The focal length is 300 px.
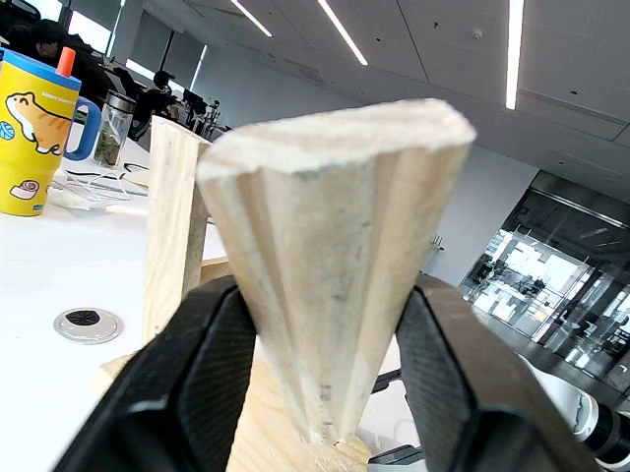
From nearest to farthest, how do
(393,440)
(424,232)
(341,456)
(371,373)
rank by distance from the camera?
(424,232) < (371,373) < (341,456) < (393,440)

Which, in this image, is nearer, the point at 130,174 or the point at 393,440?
the point at 393,440

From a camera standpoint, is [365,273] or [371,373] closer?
[365,273]

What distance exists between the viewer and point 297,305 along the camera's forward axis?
7.2cm

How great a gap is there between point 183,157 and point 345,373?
0.484 feet

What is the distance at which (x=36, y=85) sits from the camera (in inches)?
14.62

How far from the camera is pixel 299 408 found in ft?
0.374

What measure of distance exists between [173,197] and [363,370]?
150 mm

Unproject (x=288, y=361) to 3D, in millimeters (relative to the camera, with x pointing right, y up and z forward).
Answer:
(-10, -32, 91)

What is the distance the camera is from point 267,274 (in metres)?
0.068

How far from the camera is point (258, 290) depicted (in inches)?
2.85

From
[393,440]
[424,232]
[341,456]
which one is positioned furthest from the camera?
[393,440]

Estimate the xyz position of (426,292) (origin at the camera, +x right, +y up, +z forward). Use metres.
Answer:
(0.026, -0.009, 0.072)

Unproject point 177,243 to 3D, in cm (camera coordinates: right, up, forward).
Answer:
(-9.0, 0.9, 18.7)

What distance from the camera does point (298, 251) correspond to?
61mm

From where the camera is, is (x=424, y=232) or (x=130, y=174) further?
(x=130, y=174)

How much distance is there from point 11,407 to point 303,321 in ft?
0.903

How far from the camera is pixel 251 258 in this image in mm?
66

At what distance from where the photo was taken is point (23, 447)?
0.631 feet

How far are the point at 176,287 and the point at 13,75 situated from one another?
1.362ft

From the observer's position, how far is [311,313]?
73 mm

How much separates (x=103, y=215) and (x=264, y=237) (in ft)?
2.052

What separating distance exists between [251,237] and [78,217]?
1.951 ft
